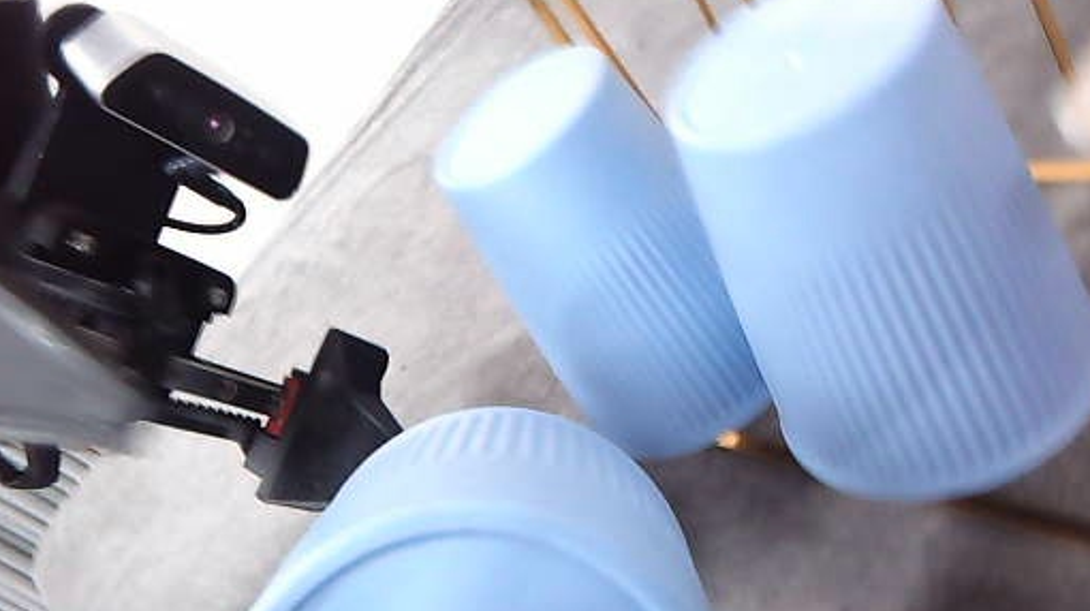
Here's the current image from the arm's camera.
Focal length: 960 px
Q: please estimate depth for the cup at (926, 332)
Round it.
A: 0.20 metres
